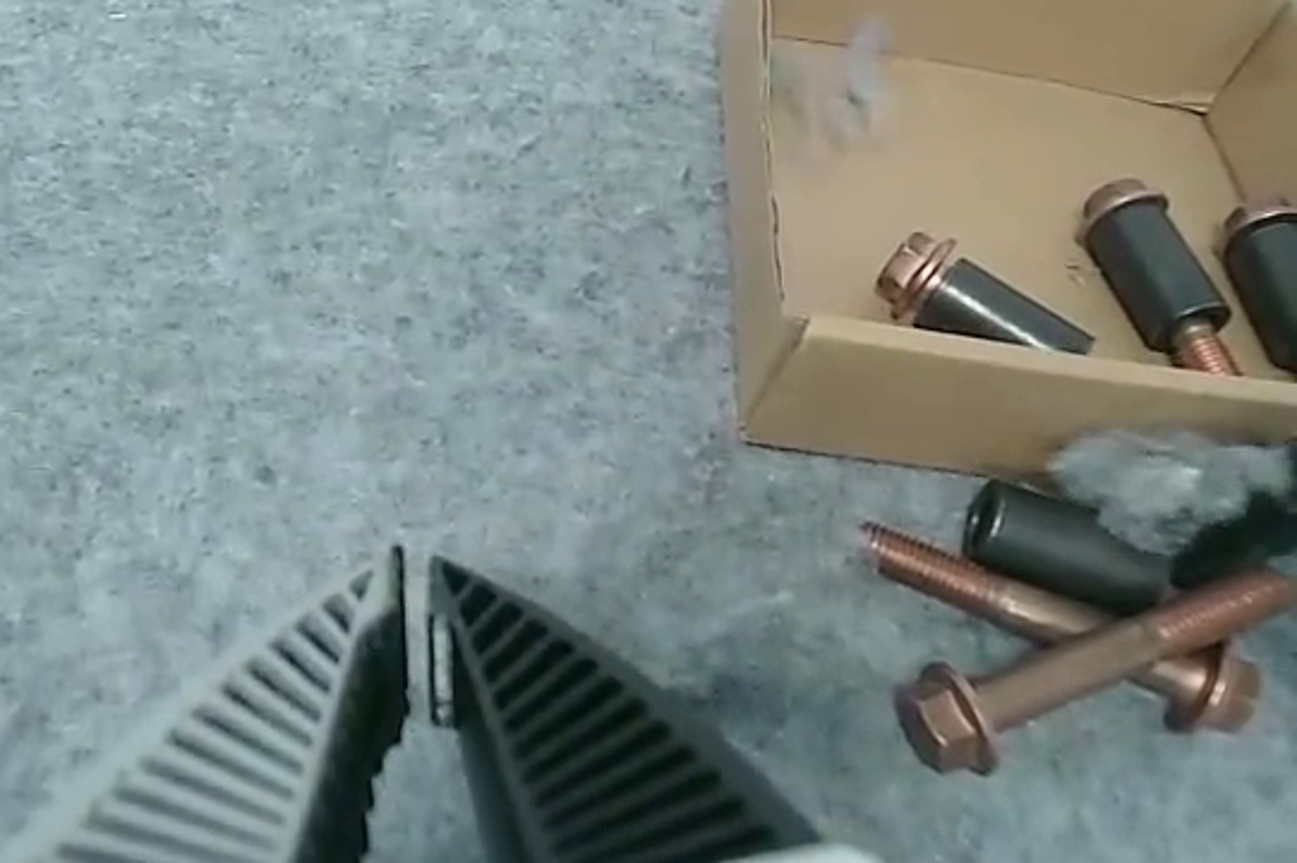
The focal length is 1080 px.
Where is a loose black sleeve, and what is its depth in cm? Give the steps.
Position in the image: (1070, 540)
Endpoints: (1055, 591), (1084, 509)
Apparent span = sqrt((1084 - 1055)**2 + (591 - 509)**2) = 87 px
Real span ~ 1.6 cm
Distance = focal length * real span / apparent span = 1080 * 1.6 / 87 = 19.9 cm
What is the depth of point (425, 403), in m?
0.210
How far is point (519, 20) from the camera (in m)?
0.274
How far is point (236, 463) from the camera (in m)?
0.200
